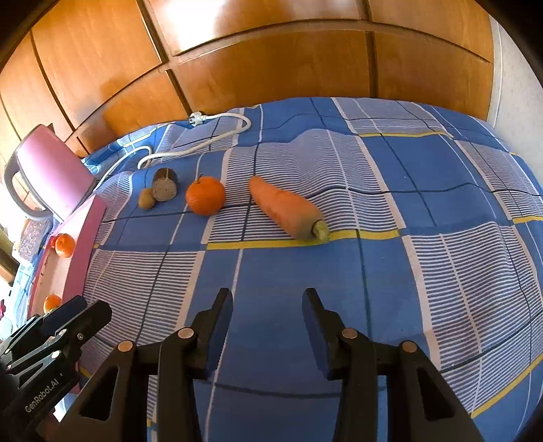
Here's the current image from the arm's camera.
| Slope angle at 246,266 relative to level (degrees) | 0 deg |
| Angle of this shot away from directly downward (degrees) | 43 deg |
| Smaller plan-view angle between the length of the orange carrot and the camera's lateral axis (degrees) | 53 deg |
